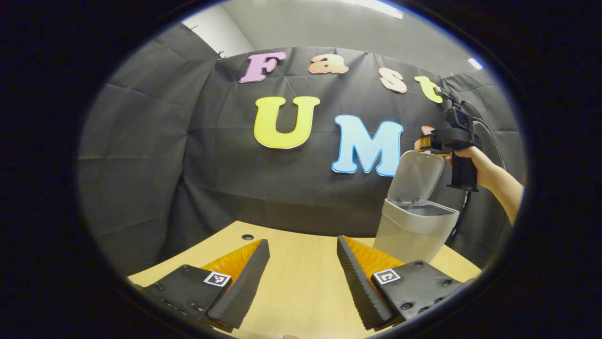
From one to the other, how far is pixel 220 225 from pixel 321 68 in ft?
3.95

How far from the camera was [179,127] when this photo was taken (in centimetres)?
69.5

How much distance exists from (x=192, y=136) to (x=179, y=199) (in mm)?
491

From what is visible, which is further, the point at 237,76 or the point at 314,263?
the point at 237,76

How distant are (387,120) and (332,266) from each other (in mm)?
788

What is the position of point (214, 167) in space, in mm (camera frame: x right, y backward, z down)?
(-476, -731, -37)

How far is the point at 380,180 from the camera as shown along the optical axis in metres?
0.62

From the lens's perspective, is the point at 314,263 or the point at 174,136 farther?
the point at 174,136

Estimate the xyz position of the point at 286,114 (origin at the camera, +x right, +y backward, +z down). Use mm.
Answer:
(-74, -692, -337)

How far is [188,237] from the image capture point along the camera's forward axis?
0.77 metres

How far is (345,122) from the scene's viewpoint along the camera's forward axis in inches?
25.57

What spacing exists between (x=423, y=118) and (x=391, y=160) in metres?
0.39

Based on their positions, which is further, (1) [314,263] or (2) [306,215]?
(2) [306,215]

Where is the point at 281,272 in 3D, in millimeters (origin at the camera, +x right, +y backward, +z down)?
(-65, -395, 373)

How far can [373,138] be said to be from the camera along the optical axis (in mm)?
634

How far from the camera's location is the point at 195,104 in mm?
777

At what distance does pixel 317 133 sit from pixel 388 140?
1.159 ft

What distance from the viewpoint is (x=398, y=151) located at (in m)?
0.62

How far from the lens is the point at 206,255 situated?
39.6 centimetres

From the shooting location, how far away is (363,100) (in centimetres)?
64.3

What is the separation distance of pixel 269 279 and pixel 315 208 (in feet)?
1.33
